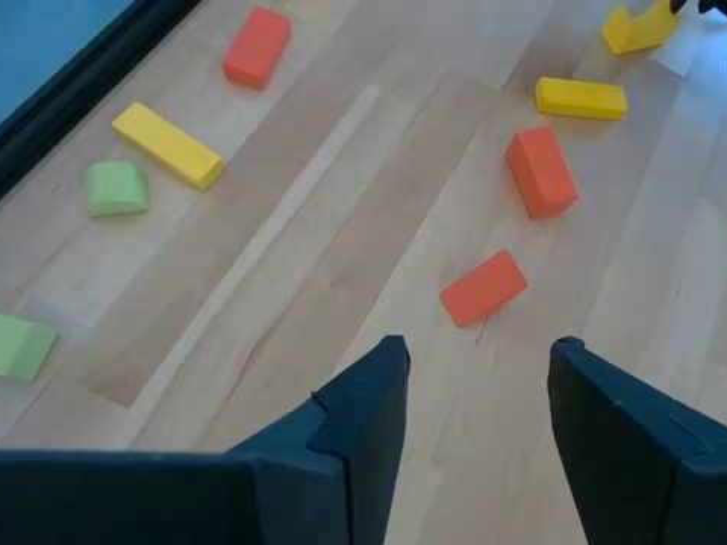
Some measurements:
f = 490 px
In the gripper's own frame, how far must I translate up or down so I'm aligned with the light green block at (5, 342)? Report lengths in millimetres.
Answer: Move the gripper 66 mm down.
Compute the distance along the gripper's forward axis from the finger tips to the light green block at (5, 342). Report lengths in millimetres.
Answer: 135 mm from the fingertips.
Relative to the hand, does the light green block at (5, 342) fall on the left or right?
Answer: Confirmed: left.
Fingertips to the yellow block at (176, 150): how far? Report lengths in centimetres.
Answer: Approximately 30.3 cm.
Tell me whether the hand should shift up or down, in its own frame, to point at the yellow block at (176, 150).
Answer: The gripper should go up.
